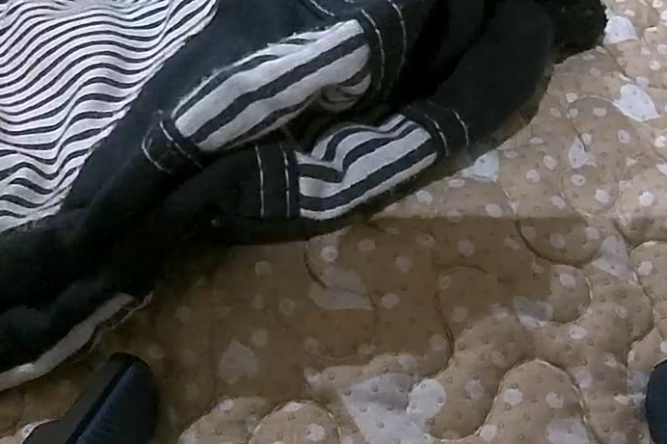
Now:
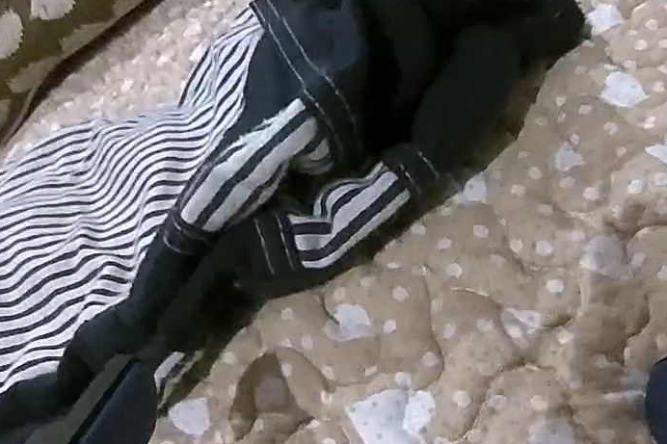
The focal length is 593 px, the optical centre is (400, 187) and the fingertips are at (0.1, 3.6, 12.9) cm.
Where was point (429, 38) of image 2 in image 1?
out of view
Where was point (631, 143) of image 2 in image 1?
[642, 156]
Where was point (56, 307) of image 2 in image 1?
out of view
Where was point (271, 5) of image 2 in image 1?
out of view
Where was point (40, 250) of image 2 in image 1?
out of view
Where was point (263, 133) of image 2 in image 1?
[305, 48]
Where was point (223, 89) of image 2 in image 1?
out of view
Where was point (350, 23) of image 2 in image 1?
out of view
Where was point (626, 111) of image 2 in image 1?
[638, 124]
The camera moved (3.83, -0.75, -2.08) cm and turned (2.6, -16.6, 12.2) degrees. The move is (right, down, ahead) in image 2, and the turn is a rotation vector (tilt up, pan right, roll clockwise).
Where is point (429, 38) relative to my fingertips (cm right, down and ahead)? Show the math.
In image 1: out of view, so can't triangulate
Estimated depth: about 14.0 cm
Right of the camera = (x - centre x) * depth / focal length = (429 - 400) * 14.0 / 593 = 0.7 cm
Down from the camera = (y - centre y) * depth / focal length = (38 - 187) * 14.0 / 593 = -3.5 cm
From the fingertips = (right, down, depth) - fingertips = (0.7, -3.5, 14.0) - (0.1, 3.6, 12.9) = (0.6, -7.1, 1.1) cm
Between the fingers? no
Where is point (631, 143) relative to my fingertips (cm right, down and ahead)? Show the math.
In image 1: (642, 156)
Lens distortion: large, but it mostly cancels out here
With the camera's turn undone = (642, 156) rotated by (-2.6, 16.6, -12.2) degrees = (861, 100)
Disparity in x = 861 - 631 = 230 px
Pixels from centre = 861 - 400 = 461 px
Depth = (focal length * move right - pixels from centre * move ahead) / disparity = (593 * 3.83 - 461 * (-2.08)) / 230 = (2271.19 - (-958.88)) / 230 = 3230.07 / 230 = 14.0 cm
Right of the camera: about 5.8 cm
Down from the camera: about -1.1 cm
From the fingertips = (right, down, depth) - fingertips = (5.8, -1.1, 14.0) - (0.1, 3.6, 12.9) = (5.7, -4.7, 1.1) cm
Between the fingers? no
